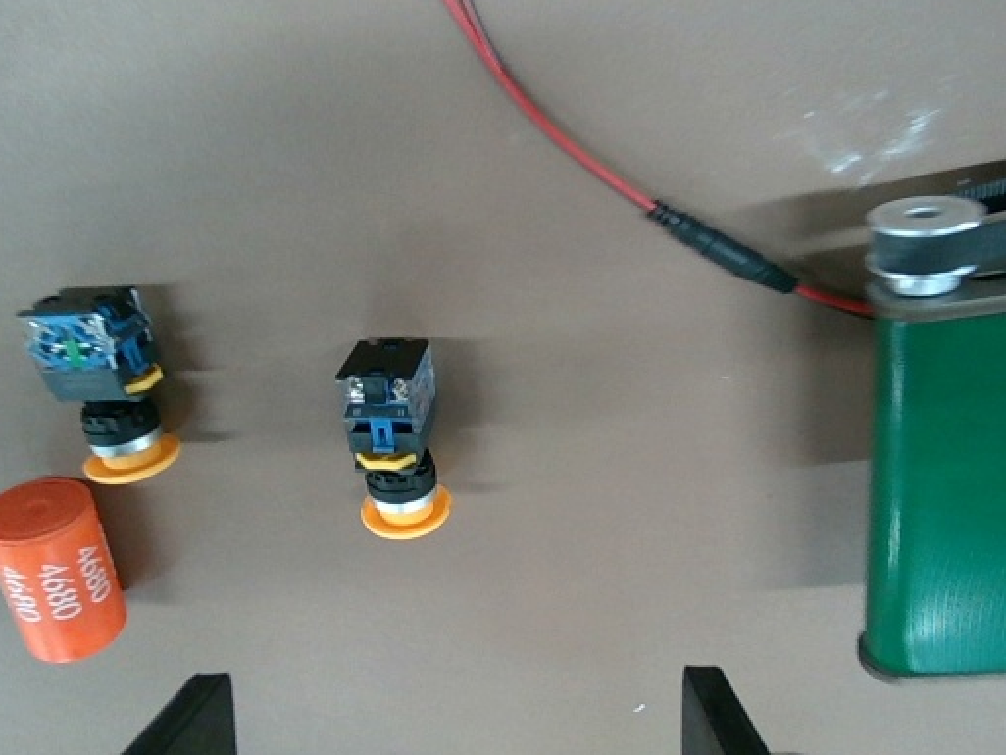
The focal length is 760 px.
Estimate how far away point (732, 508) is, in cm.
33.8
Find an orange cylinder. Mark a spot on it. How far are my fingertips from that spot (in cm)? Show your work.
Where the fingertips would meet: pixel (464, 686), depth ≈ 16.4 cm
Orange cylinder: pixel (42, 532), depth ≈ 33.7 cm
Ahead = object depth - fingertip depth = 33.7 - 16.4 = 17.3 cm
Right of the fingertips ≈ -20.0 cm
Down from the fingertips ≈ -0.2 cm
Total distance = √(ahead² + right² + down²) = √(17.3² + (-20.0)² + (-0.2)²) = 26.4 cm
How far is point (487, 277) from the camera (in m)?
0.29
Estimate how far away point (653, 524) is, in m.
0.35
